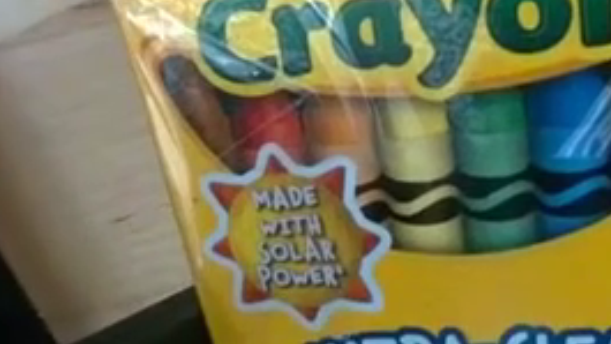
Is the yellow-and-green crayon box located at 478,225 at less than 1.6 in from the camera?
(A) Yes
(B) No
(B) No

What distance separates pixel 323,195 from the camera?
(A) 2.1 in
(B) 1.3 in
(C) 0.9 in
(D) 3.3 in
(D) 3.3 in

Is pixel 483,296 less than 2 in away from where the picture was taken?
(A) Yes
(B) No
(B) No

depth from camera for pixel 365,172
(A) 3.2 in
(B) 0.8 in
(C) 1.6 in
(A) 3.2 in

